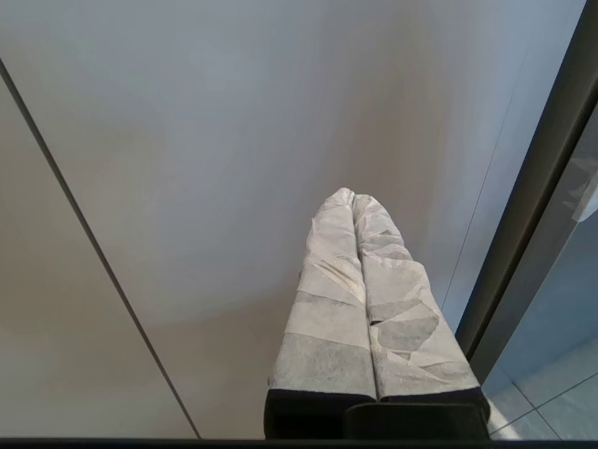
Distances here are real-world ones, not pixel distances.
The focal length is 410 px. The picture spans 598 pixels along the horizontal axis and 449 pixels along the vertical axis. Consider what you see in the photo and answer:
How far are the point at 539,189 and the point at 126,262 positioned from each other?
0.555 metres

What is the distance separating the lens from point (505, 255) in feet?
2.214

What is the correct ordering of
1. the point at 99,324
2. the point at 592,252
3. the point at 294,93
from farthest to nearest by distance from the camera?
the point at 592,252 > the point at 99,324 > the point at 294,93

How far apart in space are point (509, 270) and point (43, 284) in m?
0.677

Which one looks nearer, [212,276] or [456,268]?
[212,276]

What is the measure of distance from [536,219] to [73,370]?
2.176 ft

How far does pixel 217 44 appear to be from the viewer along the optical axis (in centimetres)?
30.6

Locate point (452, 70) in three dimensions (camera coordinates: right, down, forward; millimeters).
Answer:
(154, -155, 401)

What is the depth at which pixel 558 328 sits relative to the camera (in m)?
0.820

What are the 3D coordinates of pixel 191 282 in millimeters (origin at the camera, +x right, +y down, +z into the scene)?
(-118, 63, 452)

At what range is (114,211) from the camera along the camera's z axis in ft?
1.194

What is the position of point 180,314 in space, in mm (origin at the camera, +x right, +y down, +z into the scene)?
(-139, 105, 480)

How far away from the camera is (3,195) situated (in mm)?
320

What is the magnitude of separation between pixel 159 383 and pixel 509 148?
1.842 ft

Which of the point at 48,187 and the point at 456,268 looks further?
the point at 456,268

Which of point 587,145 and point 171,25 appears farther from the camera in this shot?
point 587,145

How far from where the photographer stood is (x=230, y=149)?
366mm

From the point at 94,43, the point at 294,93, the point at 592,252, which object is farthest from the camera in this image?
the point at 592,252

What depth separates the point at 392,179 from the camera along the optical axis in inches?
18.38

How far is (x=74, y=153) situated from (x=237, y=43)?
15.1 cm

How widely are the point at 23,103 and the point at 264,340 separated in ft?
1.339

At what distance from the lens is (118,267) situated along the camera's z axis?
40.4 cm

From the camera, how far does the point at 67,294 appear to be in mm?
402
